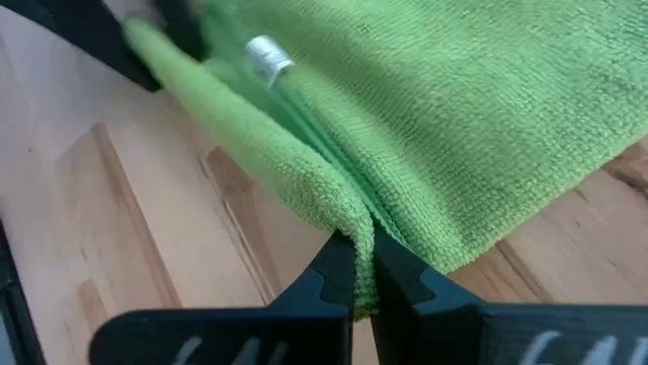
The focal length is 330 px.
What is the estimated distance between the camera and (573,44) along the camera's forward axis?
0.335 ft

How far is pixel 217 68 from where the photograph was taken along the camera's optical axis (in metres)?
0.147

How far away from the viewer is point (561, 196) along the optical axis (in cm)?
10.8

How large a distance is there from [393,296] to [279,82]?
9.5cm

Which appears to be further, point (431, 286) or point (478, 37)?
point (478, 37)

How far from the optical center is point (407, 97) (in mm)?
113

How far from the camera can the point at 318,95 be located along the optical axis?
12.4cm

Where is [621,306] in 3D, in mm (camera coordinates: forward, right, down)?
(36, 32, 14)

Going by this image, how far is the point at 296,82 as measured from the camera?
0.421ft

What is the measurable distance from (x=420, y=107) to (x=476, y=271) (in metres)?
0.060

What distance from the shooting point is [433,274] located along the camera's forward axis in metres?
0.071

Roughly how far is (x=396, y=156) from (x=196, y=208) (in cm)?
10.1

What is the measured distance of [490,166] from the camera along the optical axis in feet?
0.337

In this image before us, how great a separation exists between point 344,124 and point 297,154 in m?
0.021

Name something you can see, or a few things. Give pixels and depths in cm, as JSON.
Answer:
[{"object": "lime green towel", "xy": [444, 112], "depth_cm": 10.9}]

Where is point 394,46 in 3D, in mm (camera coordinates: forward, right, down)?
(118, 24, -49)

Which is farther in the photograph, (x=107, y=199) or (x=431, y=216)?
(x=107, y=199)

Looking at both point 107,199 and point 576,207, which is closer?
point 576,207
